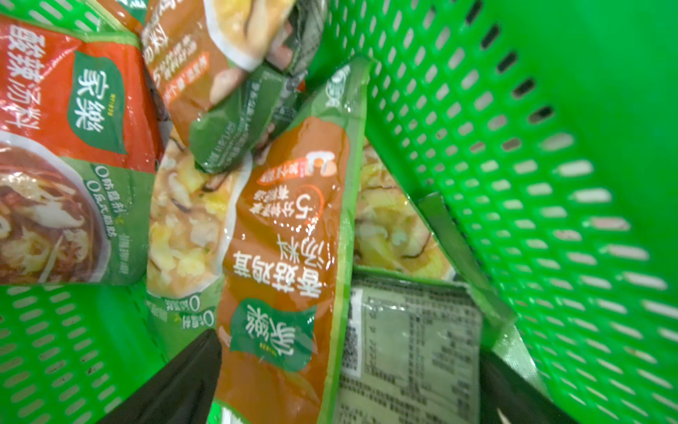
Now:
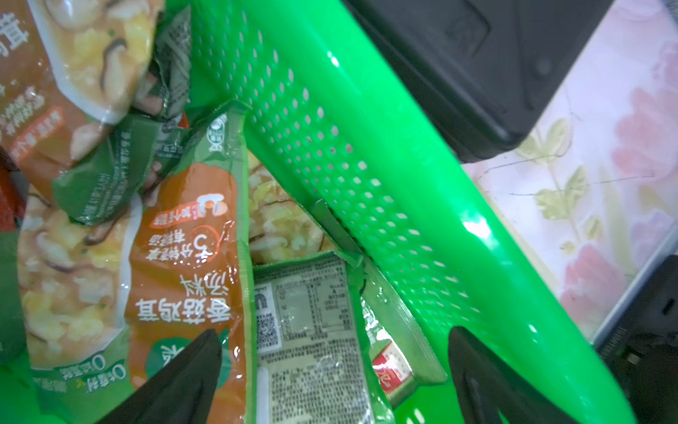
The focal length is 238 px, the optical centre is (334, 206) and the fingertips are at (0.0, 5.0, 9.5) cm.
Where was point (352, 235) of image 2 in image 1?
[470, 242]
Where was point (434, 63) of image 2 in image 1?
out of view
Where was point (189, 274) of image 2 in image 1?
[286, 235]
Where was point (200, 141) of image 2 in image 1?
[317, 96]
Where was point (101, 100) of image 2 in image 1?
[242, 46]
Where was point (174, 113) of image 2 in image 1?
[300, 69]
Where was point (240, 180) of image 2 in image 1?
[355, 139]
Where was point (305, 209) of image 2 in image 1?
[412, 201]
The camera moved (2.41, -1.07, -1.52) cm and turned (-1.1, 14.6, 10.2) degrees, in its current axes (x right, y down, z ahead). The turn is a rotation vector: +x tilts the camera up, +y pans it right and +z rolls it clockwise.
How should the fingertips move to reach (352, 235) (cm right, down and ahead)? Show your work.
Same point in image 1: (470, 242)
Lens distortion: small
With the camera's turn undone = (470, 242) rotated by (1.1, -14.6, -10.2) degrees = (402, 217)
Shift in x = 402 − 352 = 50 px
Pixels from centre = 402 − 334 = 68 px
Depth = (focal length × move right − pixels from centre × move ahead) / shift = (238 × 2.41 − 68 × (-1.52)) / 50 = (573.58 − (-103.36)) / 50 = 676.94 / 50 = 13.5 cm
Right of the camera = (x − centre x) × depth / focal length = (352 − 334) × 13.5 / 238 = 1.0 cm
Down from the camera = (y − centre y) × depth / focal length = (235 − 206) × 13.5 / 238 = 1.6 cm
From the fingertips = (right, down, depth) − fingertips = (1.0, 1.6, 13.5) − (0.0, 5.0, 9.5) = (1.0, -3.4, 4.0) cm
If I closed now, would that point be between the fingertips? no
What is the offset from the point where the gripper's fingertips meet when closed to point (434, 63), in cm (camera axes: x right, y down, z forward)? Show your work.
Same point in image 1: out of view, so can't triangulate
Estimated depth ≈ 10.6 cm
Right of the camera ≈ 4.5 cm
Down from the camera ≈ -6.0 cm
From the fingertips = (right, down, depth) − fingertips = (4.5, -6.0, 10.6) − (0.0, 5.0, 9.5) = (4.5, -11.0, 1.1) cm
If I closed now, would that point be between the fingertips? no
